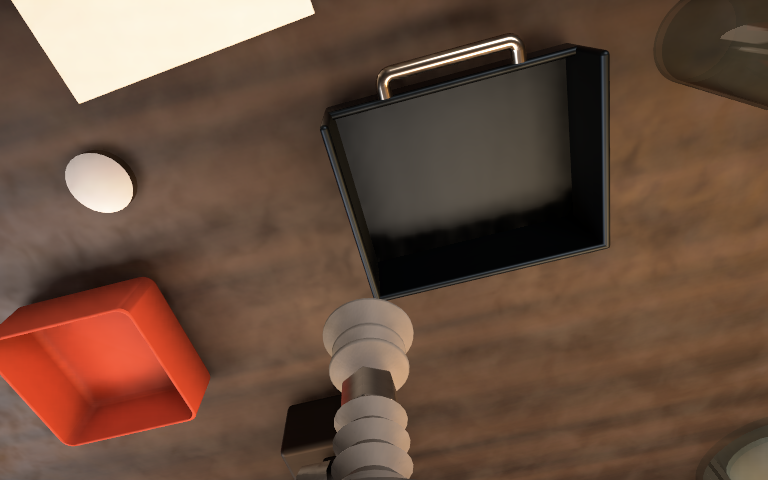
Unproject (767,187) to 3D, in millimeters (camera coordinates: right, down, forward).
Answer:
(325, -45, 376)

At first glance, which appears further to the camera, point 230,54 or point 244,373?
point 244,373

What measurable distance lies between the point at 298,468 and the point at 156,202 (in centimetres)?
27.6

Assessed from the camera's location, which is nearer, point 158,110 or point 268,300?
point 158,110

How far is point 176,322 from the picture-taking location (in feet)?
1.313

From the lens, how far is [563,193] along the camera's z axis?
360 mm

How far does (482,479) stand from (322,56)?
0.509m

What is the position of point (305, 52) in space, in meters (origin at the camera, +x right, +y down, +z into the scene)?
(-0.054, -0.130, 0.308)

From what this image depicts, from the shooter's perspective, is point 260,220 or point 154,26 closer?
point 154,26

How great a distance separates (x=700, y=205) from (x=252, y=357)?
429mm

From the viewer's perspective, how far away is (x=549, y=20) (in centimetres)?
30.7

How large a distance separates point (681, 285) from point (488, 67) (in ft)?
0.950

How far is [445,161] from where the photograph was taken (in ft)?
1.122

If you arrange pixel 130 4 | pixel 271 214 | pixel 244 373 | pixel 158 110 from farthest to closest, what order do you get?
pixel 244 373 > pixel 271 214 > pixel 158 110 > pixel 130 4

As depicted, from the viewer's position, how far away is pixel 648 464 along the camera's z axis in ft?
1.794

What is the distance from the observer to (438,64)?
0.284 m

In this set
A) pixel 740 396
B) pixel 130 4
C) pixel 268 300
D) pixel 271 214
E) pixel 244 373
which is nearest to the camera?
pixel 130 4

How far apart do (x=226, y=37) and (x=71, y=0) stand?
9.7cm

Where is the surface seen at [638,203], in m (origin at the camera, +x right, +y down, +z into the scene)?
(0.216, -0.031, 0.377)

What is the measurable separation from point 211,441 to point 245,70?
393 millimetres

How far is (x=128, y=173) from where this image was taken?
1.097 ft

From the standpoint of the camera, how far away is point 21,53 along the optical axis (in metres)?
0.299

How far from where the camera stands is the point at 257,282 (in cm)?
39.3
